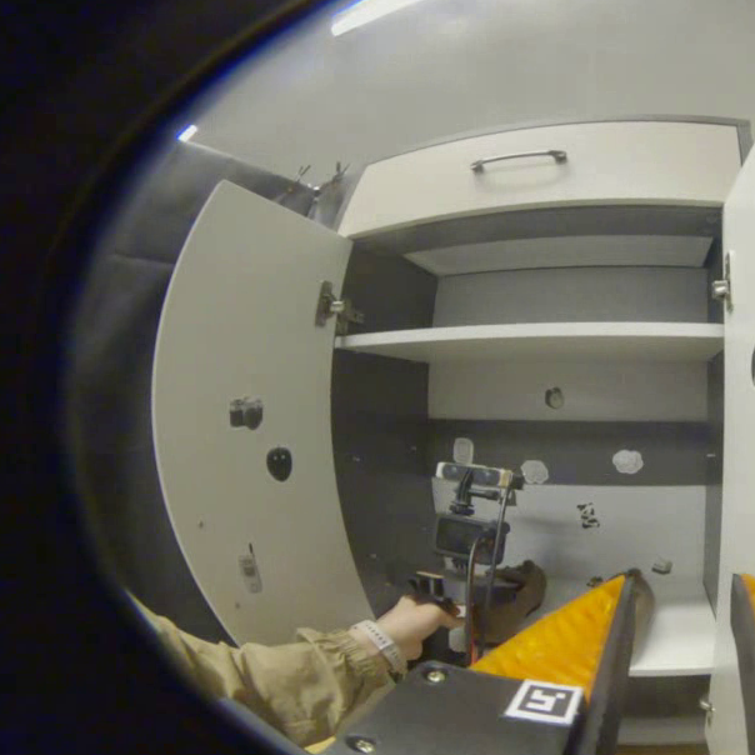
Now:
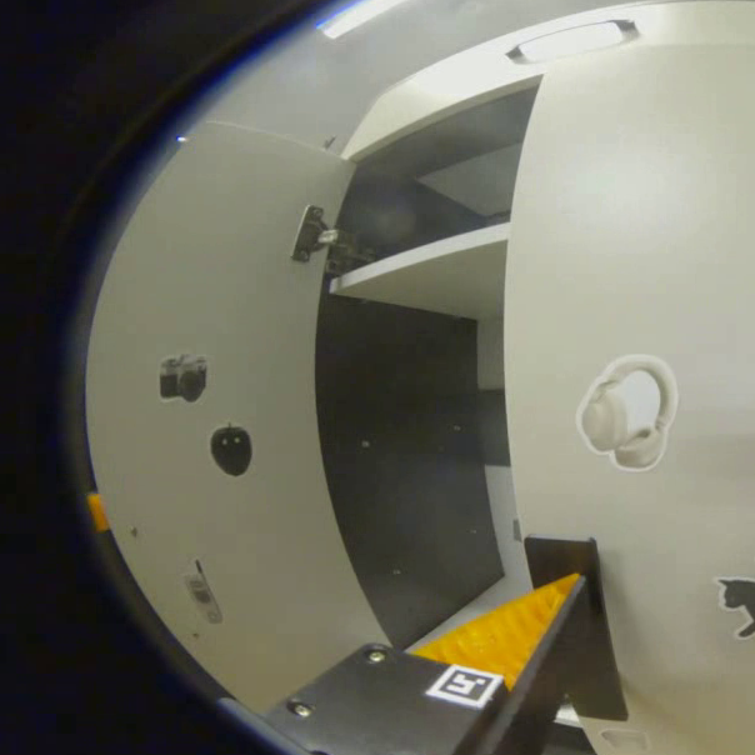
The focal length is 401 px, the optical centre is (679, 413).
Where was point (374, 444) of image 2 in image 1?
[362, 459]
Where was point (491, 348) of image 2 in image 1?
[440, 386]
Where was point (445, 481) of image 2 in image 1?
[405, 488]
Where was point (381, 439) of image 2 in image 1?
[366, 455]
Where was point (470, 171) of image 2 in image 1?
[436, 252]
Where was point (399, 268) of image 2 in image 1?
[396, 341]
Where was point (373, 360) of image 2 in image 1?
[362, 397]
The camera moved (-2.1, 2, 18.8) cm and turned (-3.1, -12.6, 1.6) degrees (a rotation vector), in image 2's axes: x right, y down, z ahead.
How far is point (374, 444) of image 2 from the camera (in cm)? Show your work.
Match in image 1: (362, 459)
Lens distortion: too large to triangulate
Depth ≈ 32.0 cm
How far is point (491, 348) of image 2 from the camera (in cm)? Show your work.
Match in image 1: (440, 386)
Lens distortion: too large to triangulate
Depth ≈ 51.1 cm
